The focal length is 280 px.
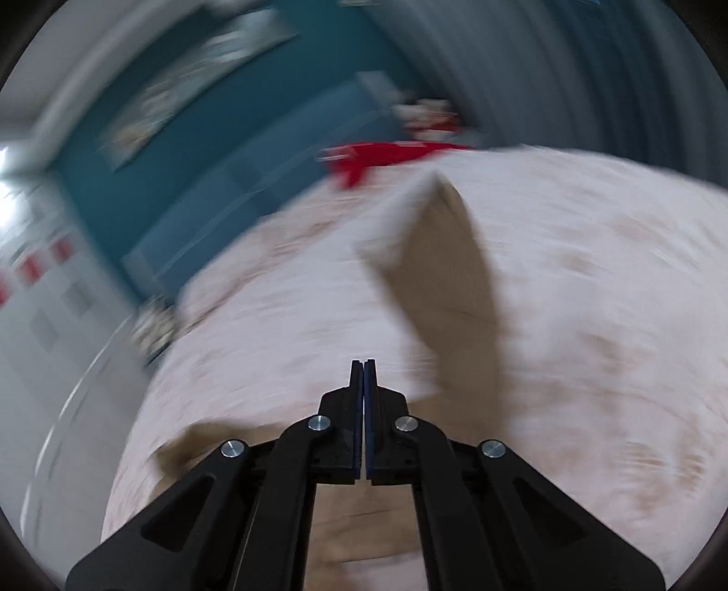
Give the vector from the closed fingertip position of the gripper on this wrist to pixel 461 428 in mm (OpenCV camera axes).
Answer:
(91, 90, 103)

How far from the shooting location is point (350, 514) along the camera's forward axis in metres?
0.19

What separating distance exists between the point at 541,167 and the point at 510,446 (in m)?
0.65

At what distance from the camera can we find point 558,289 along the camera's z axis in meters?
0.29

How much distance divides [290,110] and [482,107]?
1.09 meters

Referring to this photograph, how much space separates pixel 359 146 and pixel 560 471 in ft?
4.65

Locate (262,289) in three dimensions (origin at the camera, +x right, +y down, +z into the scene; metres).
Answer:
(-0.370, -0.021, 0.973)

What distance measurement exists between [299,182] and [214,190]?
0.51 metres

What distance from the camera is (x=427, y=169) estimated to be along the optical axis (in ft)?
3.38

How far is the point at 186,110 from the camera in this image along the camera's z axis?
1160mm

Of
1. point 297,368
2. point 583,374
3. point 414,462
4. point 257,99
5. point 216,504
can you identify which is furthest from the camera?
point 257,99

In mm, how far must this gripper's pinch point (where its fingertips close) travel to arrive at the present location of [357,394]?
31

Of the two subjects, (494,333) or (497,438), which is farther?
(494,333)

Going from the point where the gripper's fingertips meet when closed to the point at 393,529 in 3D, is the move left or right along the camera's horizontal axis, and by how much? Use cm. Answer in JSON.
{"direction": "right", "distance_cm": 2.3}

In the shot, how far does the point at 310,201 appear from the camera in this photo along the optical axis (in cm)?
119.4

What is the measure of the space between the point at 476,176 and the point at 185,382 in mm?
1100

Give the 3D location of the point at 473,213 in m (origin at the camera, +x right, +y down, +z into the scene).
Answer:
(0.236, -0.176, 0.554)

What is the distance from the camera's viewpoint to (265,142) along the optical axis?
1347mm

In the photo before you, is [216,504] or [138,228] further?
[138,228]

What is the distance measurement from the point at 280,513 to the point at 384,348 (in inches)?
13.84

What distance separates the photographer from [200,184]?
4.422 ft

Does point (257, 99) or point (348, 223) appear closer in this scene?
point (348, 223)

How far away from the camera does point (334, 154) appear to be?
132.0cm

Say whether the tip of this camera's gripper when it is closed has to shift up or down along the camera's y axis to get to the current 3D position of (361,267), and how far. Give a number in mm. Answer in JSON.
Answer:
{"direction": "up", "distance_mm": 99}

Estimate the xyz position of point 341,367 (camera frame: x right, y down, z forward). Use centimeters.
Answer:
(-3.4, 10.9, 41.1)

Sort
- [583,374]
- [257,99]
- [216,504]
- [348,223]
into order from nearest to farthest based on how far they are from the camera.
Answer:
1. [216,504]
2. [583,374]
3. [348,223]
4. [257,99]

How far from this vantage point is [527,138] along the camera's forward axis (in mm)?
1053
